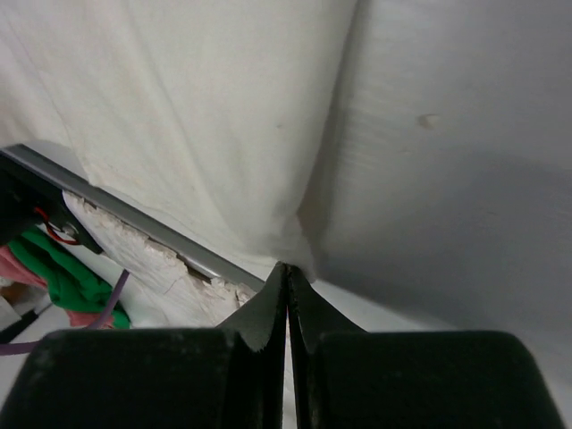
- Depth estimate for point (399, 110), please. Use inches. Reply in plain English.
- Point (399, 110) has a depth from the camera of 2.9 in.
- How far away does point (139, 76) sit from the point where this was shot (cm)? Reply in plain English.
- Relative to the camera, point (139, 76) sits at a depth of 12.5 cm.
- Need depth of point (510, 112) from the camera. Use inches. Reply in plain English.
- Along the camera's viewing axis, point (510, 112) is 2.5 in out.
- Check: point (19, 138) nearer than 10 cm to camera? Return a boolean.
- false
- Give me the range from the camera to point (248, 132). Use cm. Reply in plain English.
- The z-distance from the camera to point (248, 132) is 11.0 cm.
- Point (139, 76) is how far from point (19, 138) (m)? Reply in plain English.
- The distance of point (19, 138) from point (139, 76) is about 0.150 m.
